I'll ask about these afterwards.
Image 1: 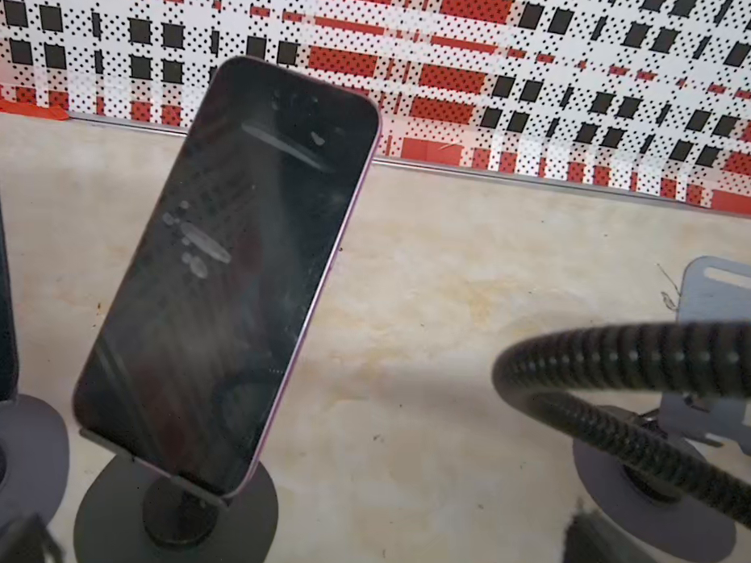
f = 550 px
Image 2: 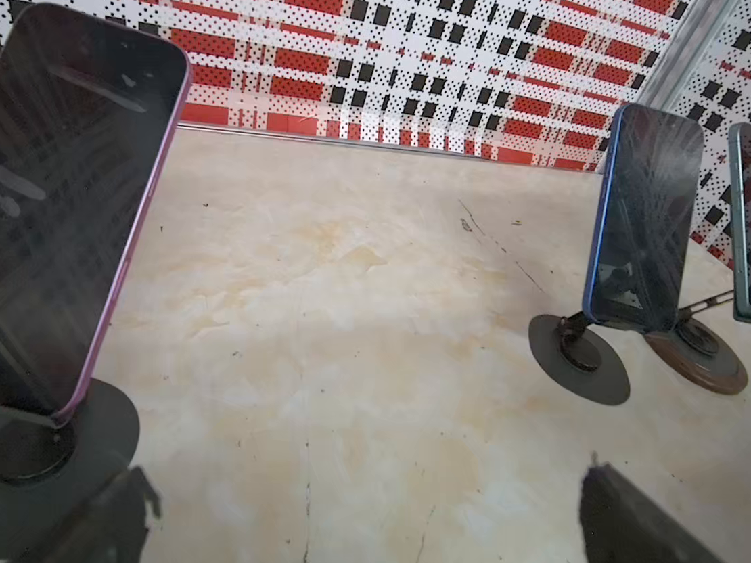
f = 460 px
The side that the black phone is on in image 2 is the right.
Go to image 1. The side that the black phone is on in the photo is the left.
